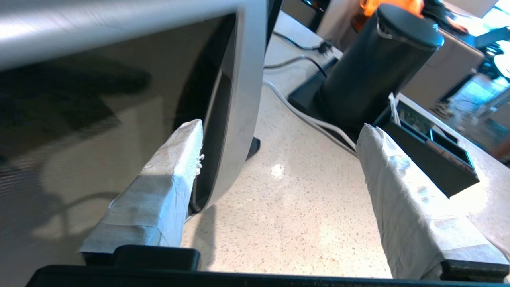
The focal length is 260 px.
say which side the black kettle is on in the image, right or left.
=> right
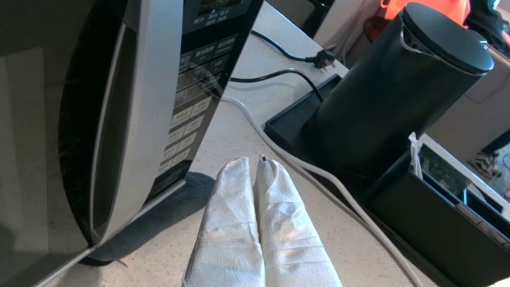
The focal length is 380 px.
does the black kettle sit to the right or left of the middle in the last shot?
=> right
